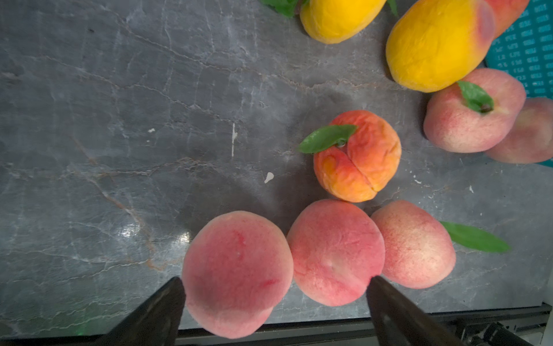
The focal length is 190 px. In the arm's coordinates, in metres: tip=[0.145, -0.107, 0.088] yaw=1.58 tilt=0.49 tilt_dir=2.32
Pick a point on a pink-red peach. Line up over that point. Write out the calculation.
Pink-red peach: pixel (239, 264)
Where the gripper would land: (265, 267)
Gap right in the picture ≈ -0.015 m
Gap up in the picture ≈ 0.004 m
Picture right, in the arm's axes = (cos(yaw), sin(yaw)) = (cos(1.58), sin(1.58)) = (-0.009, 1.000)
Picture up, in the arm's axes = (-sin(yaw), cos(yaw)) = (-1.000, -0.009)
Move = gap right × picture right + gap up × picture up = -0.015 × (-0.009, 1.000) + 0.004 × (-1.000, -0.009) = (-0.004, -0.015) m
Goal = tip + move = (0.145, -0.107) + (-0.004, -0.015) = (0.141, -0.122) m
Distance to move = √((-0.004)² + (-0.015)²) = 0.016 m
Lined up already (within 0.02 m)? 0.016 < 0.02, so yes
